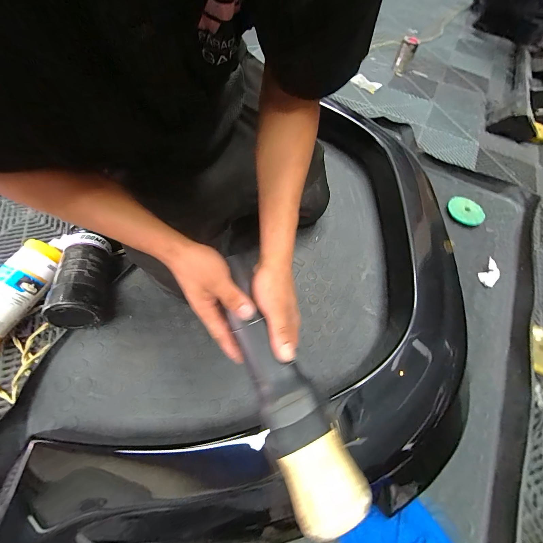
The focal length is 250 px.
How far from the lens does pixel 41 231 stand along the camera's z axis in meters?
0.609

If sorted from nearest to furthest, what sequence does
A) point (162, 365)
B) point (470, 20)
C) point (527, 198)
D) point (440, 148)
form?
point (162, 365)
point (527, 198)
point (440, 148)
point (470, 20)

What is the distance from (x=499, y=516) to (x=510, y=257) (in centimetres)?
55.1

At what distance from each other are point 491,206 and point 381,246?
41.1 cm

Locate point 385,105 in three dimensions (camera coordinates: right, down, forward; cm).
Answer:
(44.9, -65.4, 99.7)

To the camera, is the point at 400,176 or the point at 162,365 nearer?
the point at 162,365

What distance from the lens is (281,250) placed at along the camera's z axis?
1.021ft

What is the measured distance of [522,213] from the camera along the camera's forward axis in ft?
2.362

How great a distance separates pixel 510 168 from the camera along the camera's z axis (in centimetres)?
87.9

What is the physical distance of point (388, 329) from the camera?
535mm

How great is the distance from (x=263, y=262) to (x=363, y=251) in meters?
0.408

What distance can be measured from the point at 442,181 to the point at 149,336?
914 millimetres

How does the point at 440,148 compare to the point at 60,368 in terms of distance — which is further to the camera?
the point at 440,148

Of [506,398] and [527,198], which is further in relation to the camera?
[527,198]

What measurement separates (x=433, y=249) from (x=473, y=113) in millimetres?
976

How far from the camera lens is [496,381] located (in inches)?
19.51

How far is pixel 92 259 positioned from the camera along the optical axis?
18.98 inches

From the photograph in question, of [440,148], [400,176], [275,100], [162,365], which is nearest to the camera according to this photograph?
[275,100]

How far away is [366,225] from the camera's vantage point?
67.8cm

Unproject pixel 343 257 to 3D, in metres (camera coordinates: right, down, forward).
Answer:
(0.178, -0.034, 0.626)

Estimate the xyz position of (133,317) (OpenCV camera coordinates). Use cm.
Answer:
(-27.8, 9.3, 51.2)

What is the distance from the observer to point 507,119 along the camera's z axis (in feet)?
3.313

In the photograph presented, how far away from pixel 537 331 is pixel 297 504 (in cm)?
62.4
